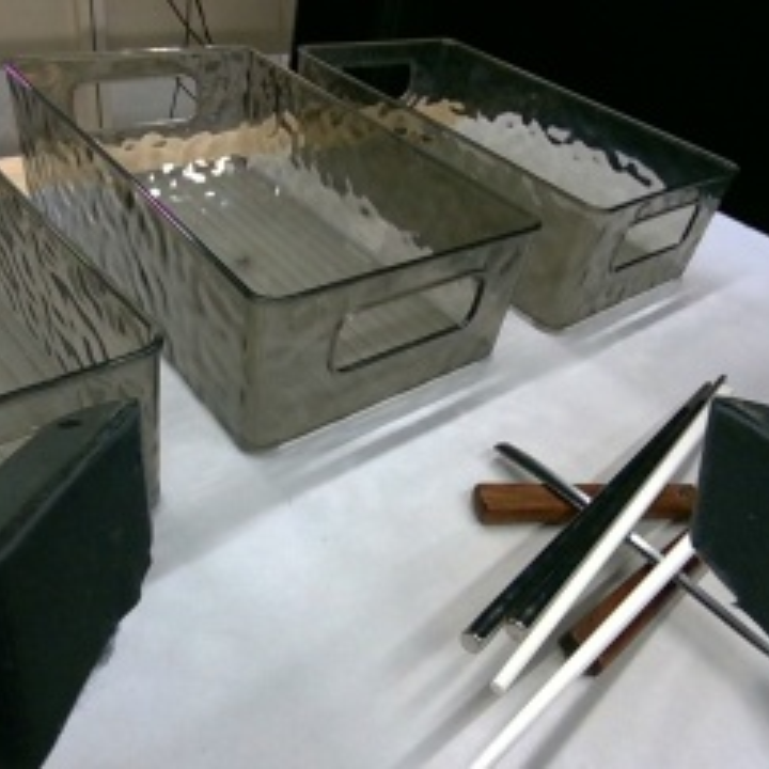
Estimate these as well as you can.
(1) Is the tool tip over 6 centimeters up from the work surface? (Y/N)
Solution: Y
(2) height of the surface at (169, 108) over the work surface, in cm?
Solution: It's 4.2 centimeters up.
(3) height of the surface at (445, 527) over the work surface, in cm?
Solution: Its height is 0.0 centimeters.
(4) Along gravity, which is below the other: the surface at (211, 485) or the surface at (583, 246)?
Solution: It's the surface at (211, 485).
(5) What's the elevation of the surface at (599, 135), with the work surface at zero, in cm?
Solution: Its height is 6.0 centimeters.
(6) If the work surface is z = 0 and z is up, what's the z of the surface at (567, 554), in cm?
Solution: Its height is 2.2 centimeters.
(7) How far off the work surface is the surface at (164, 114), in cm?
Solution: Its height is 3.9 centimeters.
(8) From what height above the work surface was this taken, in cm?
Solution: The camera is at 20.7 centimeters.
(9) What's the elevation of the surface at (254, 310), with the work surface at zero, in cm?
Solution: Its height is 7.2 centimeters.
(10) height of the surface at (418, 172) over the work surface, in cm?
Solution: It's 6.7 centimeters up.
